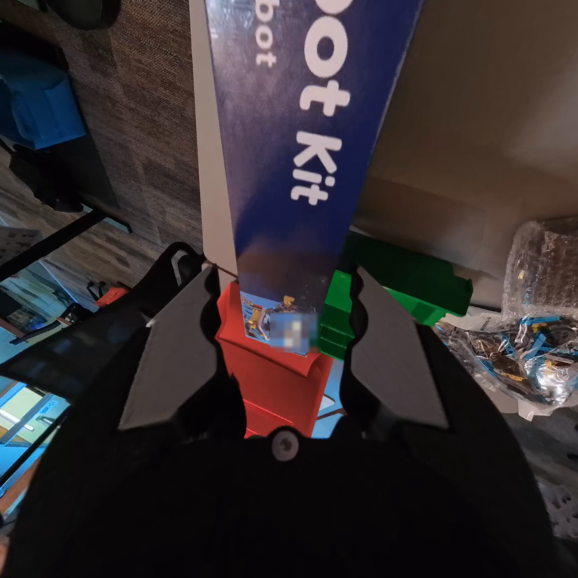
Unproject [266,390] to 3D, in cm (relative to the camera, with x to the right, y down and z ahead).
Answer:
(-3.9, 17.6, 42.0)

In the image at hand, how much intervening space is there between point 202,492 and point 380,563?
3.1cm

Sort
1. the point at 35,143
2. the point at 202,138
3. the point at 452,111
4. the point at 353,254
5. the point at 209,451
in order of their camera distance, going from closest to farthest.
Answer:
the point at 209,451 < the point at 452,111 < the point at 353,254 < the point at 202,138 < the point at 35,143

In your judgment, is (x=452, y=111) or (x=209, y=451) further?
(x=452, y=111)

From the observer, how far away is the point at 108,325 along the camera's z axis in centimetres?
80.2

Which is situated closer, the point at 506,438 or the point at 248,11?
the point at 506,438

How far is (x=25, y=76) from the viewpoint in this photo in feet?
3.33

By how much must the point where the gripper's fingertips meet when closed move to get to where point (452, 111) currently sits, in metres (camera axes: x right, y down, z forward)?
(0.151, -0.150, 0.072)

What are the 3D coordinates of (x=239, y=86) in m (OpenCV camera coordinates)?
(-0.020, -0.082, 0.098)

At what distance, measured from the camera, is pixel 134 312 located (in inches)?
32.23

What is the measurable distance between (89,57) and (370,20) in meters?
1.61

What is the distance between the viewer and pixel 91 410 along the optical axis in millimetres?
62

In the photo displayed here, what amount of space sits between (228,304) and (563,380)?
54.0 cm

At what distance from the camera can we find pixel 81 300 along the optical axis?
4.11 metres

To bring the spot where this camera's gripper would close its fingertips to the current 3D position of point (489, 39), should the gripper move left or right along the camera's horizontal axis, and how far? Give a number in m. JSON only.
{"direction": "right", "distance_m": 0.155}

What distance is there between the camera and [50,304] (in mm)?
4341

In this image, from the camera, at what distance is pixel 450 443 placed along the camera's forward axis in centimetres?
5.6

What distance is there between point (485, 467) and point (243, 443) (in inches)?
2.05

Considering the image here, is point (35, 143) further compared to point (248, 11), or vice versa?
point (35, 143)

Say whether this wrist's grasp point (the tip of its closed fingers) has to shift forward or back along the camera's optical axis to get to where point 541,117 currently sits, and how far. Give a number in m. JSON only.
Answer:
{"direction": "forward", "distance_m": 0.052}

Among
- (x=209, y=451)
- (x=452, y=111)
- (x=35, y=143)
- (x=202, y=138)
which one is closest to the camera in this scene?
(x=209, y=451)

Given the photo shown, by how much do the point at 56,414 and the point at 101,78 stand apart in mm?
6033

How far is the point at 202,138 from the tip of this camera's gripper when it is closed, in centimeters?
31.2

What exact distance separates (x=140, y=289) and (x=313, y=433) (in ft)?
3.85

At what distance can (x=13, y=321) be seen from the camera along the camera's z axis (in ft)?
13.98

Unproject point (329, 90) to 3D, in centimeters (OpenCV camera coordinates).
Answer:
(1.5, -7.4, 9.0)

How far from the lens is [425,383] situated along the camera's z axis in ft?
0.23
